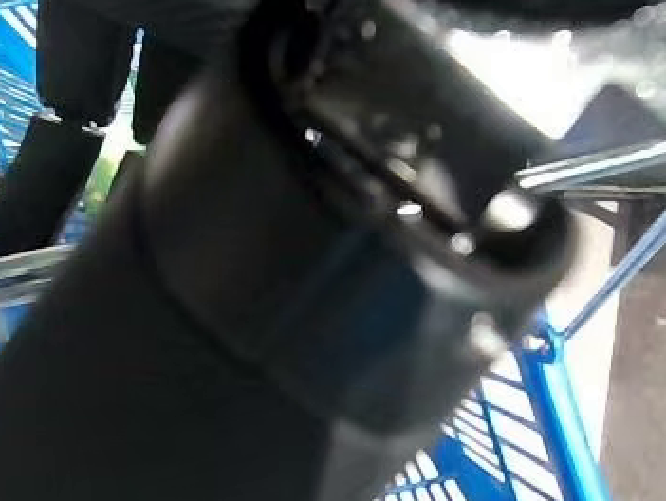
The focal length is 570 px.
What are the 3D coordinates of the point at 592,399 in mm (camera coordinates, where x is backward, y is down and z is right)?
(-881, 223, 383)

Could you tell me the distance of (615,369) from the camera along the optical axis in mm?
882

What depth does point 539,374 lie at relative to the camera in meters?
0.23

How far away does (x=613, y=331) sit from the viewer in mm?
879

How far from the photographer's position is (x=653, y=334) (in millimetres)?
833

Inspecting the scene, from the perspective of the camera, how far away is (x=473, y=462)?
0.30m

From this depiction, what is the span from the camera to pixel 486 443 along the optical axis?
0.28 m

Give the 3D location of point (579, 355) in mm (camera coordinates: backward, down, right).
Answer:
(-851, 153, 351)

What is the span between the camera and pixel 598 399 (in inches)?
34.89

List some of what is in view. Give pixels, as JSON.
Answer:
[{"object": "wire handle", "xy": [655, 154]}]

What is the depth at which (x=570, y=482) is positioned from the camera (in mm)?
232
